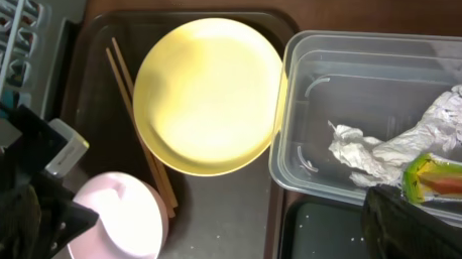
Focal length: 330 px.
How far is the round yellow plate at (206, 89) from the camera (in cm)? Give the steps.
Real size ≈ 18.8 cm
Edge pixels: (192, 173), (218, 18)
Size in pixels = sqrt((218 - 192)^2 + (173 - 18)^2) = 157 px
Depth = focal length * real size / size in pixels = 330 * 18.8 / 157 = 39.5 cm
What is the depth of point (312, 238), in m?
0.330
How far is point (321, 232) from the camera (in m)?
0.329
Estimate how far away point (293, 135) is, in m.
0.351
